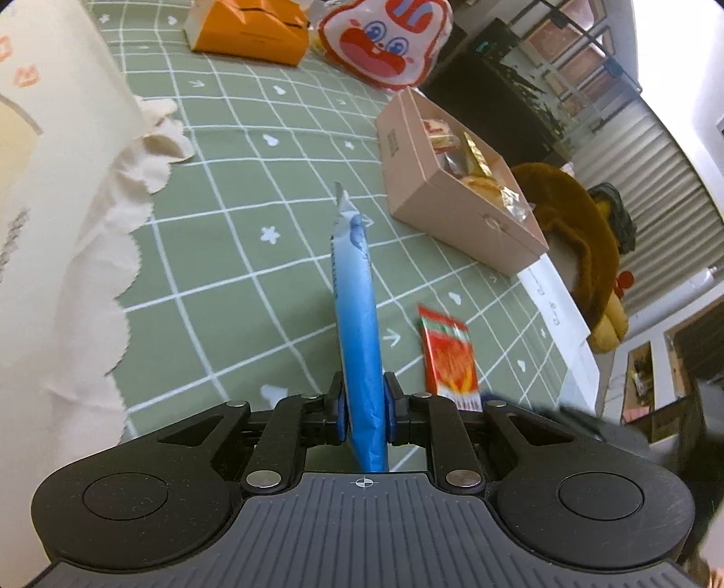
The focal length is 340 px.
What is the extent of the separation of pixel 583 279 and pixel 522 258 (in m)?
0.462

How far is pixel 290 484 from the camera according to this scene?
0.196ft

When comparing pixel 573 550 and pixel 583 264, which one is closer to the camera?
pixel 573 550

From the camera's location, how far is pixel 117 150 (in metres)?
0.151

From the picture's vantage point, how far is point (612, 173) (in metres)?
3.203

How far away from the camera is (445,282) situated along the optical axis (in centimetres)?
31.6

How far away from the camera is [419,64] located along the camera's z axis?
1.552ft

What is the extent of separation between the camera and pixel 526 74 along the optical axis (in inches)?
69.36

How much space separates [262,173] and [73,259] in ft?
0.531

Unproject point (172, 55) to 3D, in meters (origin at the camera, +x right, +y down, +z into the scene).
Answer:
(-0.207, -0.265, 0.254)

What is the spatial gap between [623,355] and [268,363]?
4.369m

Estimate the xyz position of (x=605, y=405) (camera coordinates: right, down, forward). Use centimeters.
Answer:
(230.5, 101.0, 249.4)

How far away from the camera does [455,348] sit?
25.9 cm

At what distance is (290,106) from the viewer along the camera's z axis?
0.320 meters

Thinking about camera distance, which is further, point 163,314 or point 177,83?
point 177,83

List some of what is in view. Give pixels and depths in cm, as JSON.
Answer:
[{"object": "green checked tablecloth", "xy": [235, 253], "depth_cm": 20.0}, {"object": "blue snack bag", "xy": [357, 344], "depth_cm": 12.3}]

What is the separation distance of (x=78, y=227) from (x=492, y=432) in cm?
19.5

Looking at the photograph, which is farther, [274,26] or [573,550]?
[274,26]
